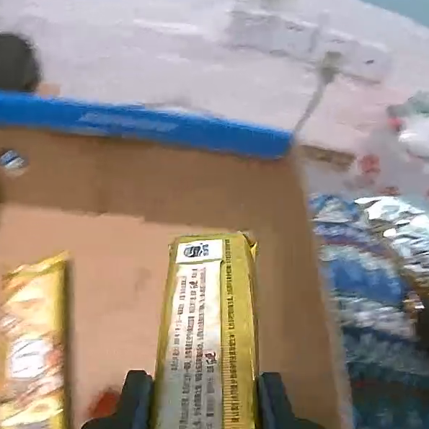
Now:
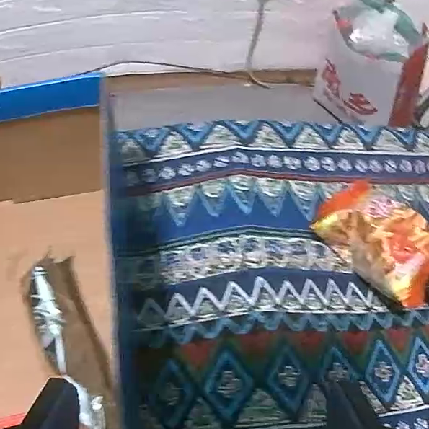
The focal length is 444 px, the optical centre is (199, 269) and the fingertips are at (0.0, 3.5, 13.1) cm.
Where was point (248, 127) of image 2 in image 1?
[355, 207]
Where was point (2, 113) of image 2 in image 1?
[190, 137]
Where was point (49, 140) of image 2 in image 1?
[212, 176]
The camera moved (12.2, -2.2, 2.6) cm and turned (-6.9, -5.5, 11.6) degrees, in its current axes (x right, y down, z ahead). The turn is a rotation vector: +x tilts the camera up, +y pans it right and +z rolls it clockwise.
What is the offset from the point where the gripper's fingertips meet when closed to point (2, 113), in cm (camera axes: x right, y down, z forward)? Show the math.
Match in image 1: (190, 137)
Lens distortion: too large to triangulate
Depth by eye ≈ 24.5 cm
Right of the camera ≈ -12.3 cm
Down from the camera ≈ -9.7 cm
From the fingertips = (right, down, depth) − fingertips = (-12.3, -9.7, 24.5) − (0.0, 3.5, 13.1) = (-12.3, -13.2, 11.4) cm
Between the fingers? no
